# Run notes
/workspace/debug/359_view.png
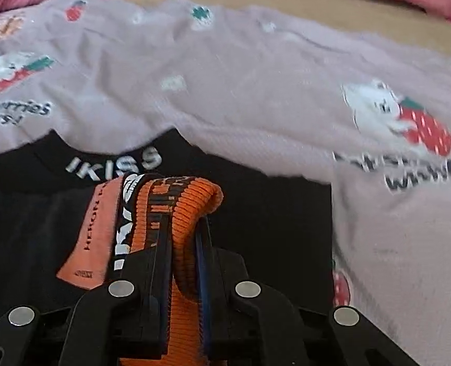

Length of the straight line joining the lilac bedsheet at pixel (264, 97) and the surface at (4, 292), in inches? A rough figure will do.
roughly 14 in
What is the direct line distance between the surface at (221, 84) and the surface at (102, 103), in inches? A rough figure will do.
Close to 6 in.
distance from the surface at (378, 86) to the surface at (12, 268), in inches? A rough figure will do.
Somewhere around 19 in.
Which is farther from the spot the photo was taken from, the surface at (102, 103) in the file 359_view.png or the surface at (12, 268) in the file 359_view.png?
My answer is the surface at (102, 103) in the file 359_view.png.
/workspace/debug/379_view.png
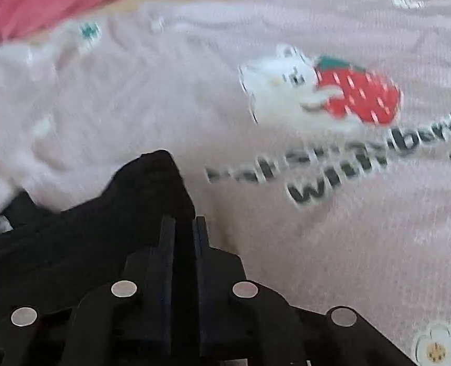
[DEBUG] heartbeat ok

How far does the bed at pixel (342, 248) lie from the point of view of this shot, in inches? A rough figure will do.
Maybe 7 in.
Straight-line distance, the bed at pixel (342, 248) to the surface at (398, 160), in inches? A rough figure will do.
Approximately 3 in.
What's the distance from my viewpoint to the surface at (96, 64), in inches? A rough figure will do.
Its depth is about 16 in.
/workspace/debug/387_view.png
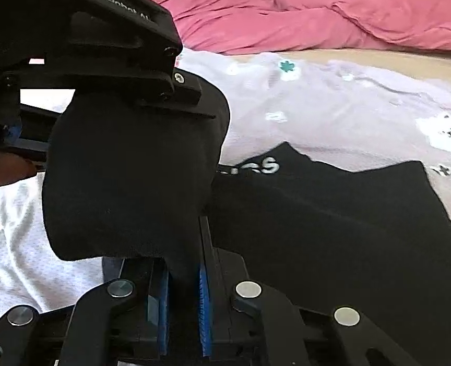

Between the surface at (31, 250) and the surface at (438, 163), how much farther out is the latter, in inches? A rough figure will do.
3 in farther.
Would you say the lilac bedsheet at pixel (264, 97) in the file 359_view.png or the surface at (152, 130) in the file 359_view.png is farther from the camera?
the lilac bedsheet at pixel (264, 97) in the file 359_view.png
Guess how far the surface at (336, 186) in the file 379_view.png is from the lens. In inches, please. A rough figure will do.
About 8 in from the camera.
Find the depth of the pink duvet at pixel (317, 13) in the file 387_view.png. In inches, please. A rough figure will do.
Estimated at 36 in.
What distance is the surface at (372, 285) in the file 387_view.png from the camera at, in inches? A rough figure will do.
8 in.
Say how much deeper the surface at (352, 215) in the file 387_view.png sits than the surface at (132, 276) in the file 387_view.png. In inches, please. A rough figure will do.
The gap is 7 in.
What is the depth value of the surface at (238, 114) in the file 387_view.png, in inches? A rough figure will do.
Somewhere near 19 in.
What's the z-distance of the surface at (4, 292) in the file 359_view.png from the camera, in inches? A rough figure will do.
The surface at (4, 292) in the file 359_view.png sits about 7 in away.
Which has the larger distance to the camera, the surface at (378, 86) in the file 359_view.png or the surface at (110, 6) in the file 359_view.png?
the surface at (110, 6) in the file 359_view.png
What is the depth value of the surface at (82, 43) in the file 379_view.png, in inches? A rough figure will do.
I'd say 18 in.
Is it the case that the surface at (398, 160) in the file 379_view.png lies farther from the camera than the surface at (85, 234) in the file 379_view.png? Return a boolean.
True
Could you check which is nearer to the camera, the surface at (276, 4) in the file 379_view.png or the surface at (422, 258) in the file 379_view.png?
It's the surface at (422, 258) in the file 379_view.png.
